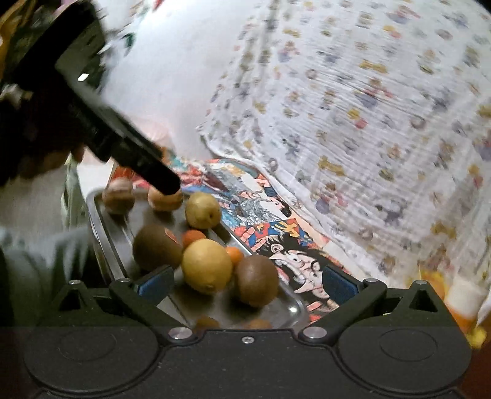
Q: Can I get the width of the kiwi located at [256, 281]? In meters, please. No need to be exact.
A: 0.05
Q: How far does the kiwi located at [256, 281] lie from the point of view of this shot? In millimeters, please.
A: 243
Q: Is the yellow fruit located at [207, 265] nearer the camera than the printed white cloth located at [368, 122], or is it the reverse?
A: yellow fruit
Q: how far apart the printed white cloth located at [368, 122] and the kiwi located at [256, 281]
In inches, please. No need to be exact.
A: 17
